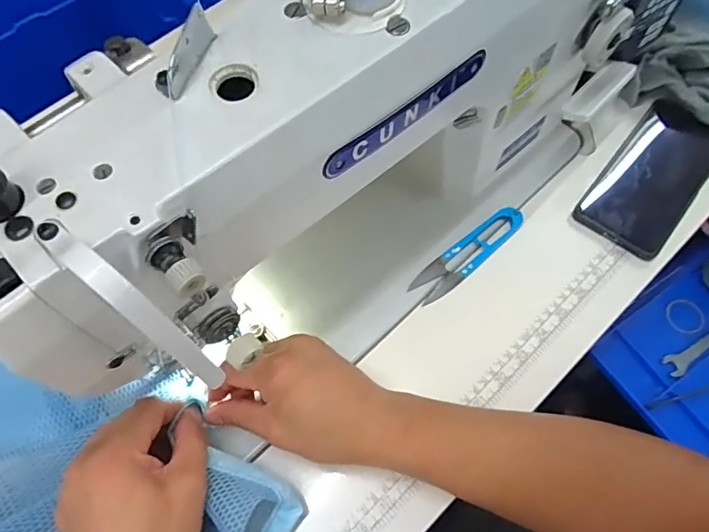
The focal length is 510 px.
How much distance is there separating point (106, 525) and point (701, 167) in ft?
1.774

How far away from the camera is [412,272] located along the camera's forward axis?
433 mm

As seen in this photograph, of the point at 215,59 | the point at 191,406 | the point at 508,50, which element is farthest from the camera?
the point at 191,406

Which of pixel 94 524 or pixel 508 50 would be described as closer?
pixel 94 524

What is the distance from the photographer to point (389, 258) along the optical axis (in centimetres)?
46.3

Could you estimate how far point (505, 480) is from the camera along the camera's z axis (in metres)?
0.309

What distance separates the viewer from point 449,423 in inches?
12.77

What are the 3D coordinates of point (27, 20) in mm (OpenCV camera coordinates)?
(-634, -474, 1032)

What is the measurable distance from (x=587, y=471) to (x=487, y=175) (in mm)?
255

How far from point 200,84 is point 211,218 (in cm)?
6.0

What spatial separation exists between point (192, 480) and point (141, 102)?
8.61 inches

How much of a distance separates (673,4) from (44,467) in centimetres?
58.8

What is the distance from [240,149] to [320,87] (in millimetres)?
48

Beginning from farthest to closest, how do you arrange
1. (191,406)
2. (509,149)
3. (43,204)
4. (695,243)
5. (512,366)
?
(695,243), (509,149), (512,366), (191,406), (43,204)

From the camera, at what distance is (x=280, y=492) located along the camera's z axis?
0.325m

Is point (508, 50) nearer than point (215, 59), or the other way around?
point (215, 59)

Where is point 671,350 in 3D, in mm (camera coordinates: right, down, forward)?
(428, 115, 676)

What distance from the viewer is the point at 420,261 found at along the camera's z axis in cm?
44.1

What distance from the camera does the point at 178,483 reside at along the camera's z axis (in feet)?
0.985

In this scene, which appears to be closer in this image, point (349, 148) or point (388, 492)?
point (349, 148)

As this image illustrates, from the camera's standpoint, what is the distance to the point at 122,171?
0.218 metres

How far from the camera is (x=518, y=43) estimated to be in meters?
0.316

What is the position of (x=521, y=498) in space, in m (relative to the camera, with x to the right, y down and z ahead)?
(0.104, 0.146, 0.308)
